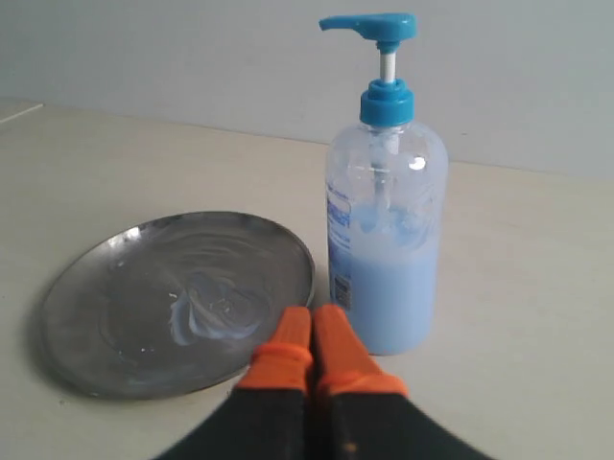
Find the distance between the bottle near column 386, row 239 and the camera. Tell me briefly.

Approximately 0.330 meters.

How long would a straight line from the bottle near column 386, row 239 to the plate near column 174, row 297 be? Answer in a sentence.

The distance is about 0.242 meters.

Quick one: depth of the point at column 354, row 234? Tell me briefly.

Estimated at 0.336 meters.

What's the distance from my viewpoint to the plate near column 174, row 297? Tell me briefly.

Maybe 0.470 meters.

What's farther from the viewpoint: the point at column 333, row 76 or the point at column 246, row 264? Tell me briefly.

The point at column 333, row 76, I'd say.

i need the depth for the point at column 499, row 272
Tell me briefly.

0.474 meters or so.

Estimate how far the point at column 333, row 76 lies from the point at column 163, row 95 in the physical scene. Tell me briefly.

About 0.341 meters apart.

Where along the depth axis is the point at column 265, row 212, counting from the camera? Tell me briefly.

Approximately 0.601 meters.

